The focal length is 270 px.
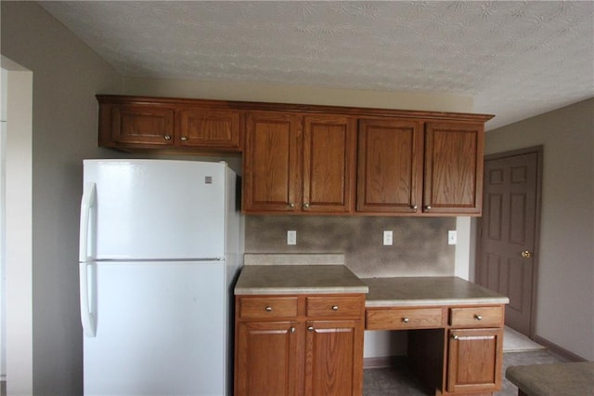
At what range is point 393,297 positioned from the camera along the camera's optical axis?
1916 mm

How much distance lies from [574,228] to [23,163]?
13.6 feet

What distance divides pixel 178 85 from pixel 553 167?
3.67 meters

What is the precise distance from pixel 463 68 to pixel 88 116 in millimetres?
2566

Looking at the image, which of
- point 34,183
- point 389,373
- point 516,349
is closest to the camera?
point 34,183

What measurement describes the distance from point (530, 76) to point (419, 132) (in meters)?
0.88

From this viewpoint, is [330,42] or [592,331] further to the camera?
[592,331]

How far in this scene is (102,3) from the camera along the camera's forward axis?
51.9 inches

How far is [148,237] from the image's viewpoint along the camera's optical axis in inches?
58.4

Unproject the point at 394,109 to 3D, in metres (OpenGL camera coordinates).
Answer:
(0.79, 0.71, -2.19)

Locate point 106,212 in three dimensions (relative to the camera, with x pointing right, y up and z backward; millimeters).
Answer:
(-1029, -78, -1465)

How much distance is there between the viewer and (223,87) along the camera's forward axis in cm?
223

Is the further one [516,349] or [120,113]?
[516,349]

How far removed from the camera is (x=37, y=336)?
1378mm

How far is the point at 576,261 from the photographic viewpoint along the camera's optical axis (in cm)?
252

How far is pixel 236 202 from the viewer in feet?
6.73

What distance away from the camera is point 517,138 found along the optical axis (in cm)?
321

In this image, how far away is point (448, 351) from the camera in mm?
1877

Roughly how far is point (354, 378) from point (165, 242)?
1470 millimetres

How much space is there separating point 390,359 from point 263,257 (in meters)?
1.47

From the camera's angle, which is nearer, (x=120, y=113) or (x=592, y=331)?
(x=120, y=113)

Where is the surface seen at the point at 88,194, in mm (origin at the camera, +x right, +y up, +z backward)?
(-1093, 17, -1425)

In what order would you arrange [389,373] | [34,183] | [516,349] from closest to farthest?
[34,183] < [389,373] < [516,349]
